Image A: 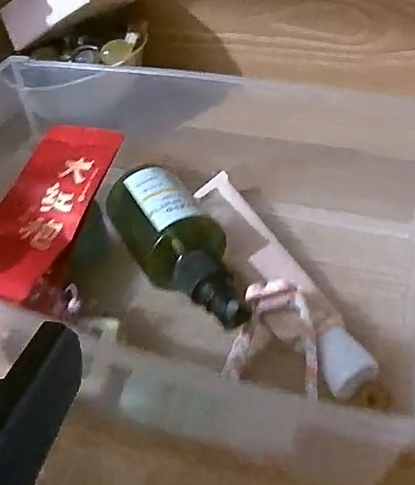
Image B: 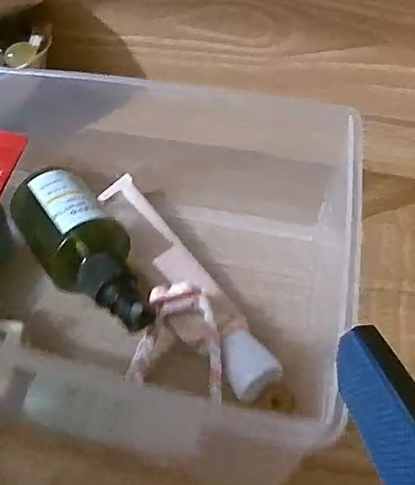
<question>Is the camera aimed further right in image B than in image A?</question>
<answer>Yes</answer>
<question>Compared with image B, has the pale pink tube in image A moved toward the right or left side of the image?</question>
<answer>Right</answer>
